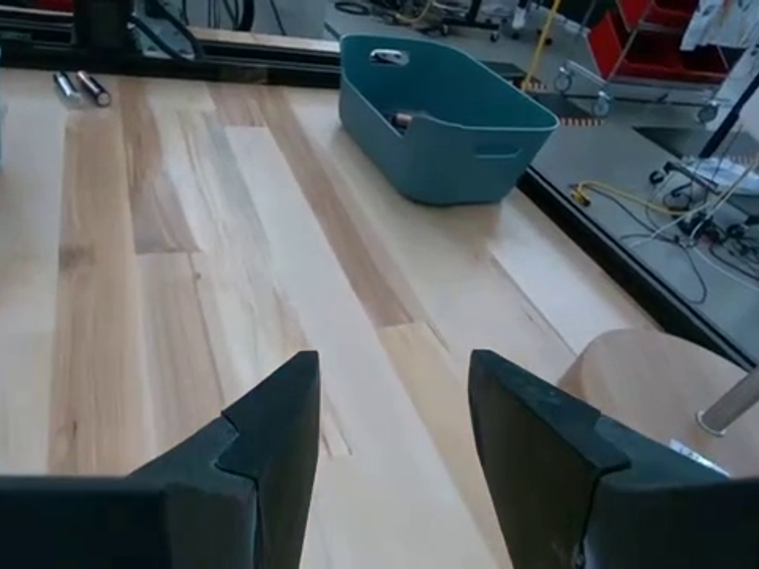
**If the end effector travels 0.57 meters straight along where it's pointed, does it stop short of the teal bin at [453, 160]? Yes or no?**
No

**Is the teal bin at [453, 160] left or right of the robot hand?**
Right

